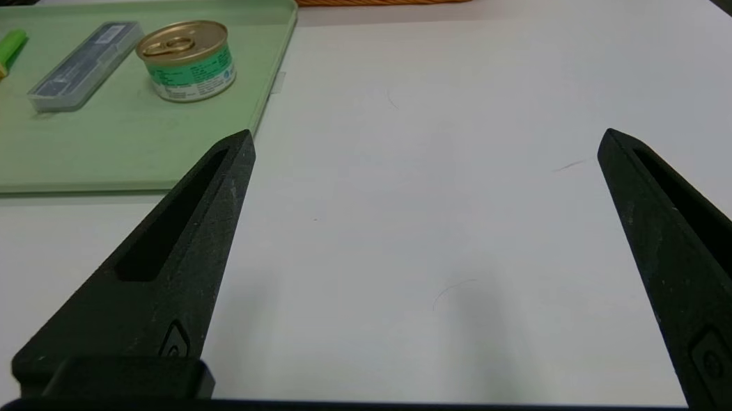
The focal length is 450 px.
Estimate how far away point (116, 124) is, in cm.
31.8
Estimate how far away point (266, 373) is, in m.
0.185
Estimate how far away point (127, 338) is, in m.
0.062
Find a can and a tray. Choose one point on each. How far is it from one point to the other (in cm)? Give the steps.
Can: pixel (187, 60), depth ≈ 31.2 cm
Tray: pixel (111, 147), depth ≈ 30.0 cm
Gap in the image plane ≈ 7.6 cm
Depth gap = 31.2 − 30.0 = 1.2 cm
Straight-line distance = √(gap in the image plane² + depth gap²) = √(7.6² + 1.2²) = 7.7 cm
